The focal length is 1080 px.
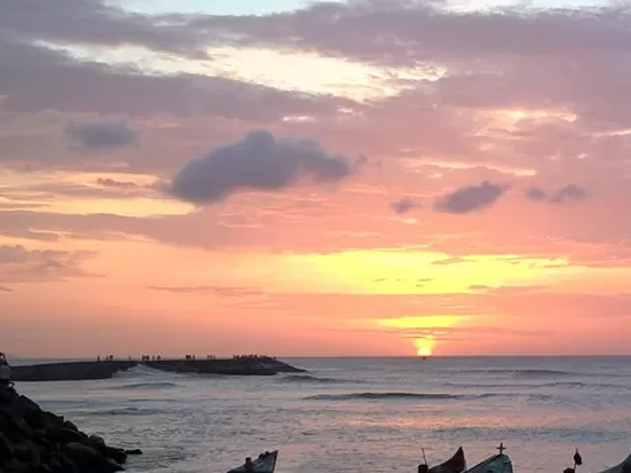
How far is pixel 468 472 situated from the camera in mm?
20572

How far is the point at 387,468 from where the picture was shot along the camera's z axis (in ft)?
143

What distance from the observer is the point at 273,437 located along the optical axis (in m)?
59.8

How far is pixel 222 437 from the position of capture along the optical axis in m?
60.6

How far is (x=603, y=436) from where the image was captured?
59.7 m

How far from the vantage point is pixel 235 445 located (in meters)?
55.2

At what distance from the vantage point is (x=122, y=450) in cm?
4538

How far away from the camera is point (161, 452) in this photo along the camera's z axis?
51.4 meters

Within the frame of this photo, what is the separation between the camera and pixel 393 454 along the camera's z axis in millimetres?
49616
